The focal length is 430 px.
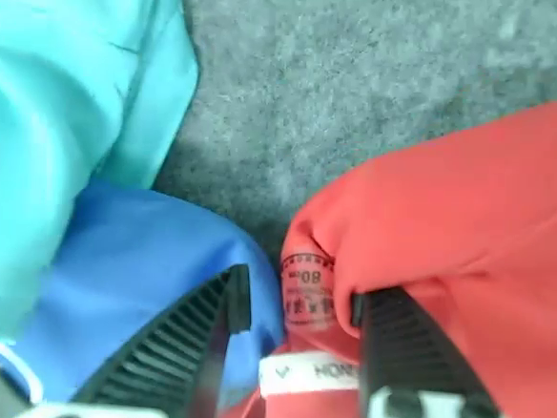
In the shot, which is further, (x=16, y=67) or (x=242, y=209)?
(x=242, y=209)

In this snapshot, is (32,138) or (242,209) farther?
(242,209)

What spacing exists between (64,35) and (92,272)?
0.067m

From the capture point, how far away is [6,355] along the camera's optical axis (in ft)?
0.455

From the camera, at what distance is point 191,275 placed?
13.4cm

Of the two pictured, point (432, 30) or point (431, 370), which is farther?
point (432, 30)

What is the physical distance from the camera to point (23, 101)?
4.58 inches

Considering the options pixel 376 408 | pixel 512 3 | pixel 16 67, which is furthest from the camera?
pixel 512 3

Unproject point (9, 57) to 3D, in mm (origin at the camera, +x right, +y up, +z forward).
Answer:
(-73, 41, 116)

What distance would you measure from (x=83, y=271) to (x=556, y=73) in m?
0.163

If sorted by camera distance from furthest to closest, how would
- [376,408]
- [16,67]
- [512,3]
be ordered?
[512,3] → [16,67] → [376,408]

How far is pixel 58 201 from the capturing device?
112mm

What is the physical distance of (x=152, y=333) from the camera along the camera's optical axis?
3.88 inches

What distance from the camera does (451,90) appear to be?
0.481 ft

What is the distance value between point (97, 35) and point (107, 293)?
74mm

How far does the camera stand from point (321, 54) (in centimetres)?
14.6

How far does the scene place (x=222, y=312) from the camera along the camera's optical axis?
11.2 centimetres

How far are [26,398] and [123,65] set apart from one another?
0.112m

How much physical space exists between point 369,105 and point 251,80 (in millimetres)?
42

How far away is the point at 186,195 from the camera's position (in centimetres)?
16.5

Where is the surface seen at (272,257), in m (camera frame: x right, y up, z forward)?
(-0.002, -0.019, 0.171)

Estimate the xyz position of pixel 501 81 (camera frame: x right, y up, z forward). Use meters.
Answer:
(0.074, 0.042, 0.145)

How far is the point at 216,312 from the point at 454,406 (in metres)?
0.057
